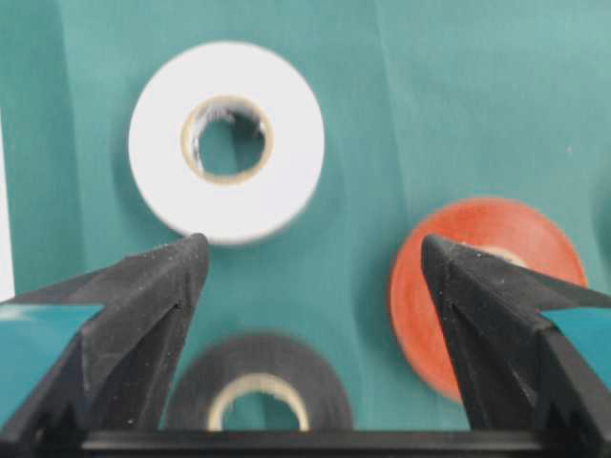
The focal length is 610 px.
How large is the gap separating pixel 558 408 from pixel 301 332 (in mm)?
163

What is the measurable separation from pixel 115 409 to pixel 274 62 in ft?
0.49

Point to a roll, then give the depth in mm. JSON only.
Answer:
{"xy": [255, 396], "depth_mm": 242}

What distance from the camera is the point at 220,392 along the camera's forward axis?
0.740ft

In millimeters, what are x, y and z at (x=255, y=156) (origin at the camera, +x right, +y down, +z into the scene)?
(-17, -29, 253)

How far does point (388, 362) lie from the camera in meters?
0.24

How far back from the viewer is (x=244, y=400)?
9.55 inches

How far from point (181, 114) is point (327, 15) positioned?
7.9cm

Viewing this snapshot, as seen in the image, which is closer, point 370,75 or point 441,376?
point 441,376

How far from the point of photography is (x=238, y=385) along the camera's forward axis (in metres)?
0.23

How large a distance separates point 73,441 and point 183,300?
0.179 ft

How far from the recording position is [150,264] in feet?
0.44

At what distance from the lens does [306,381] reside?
0.22 m

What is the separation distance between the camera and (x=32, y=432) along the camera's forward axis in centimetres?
8.7

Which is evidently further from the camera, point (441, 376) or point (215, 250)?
point (215, 250)

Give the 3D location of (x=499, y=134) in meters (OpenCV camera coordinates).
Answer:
(0.085, -0.038, 0.253)

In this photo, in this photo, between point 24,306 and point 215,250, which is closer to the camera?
point 24,306

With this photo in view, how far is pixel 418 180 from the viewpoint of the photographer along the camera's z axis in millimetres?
252
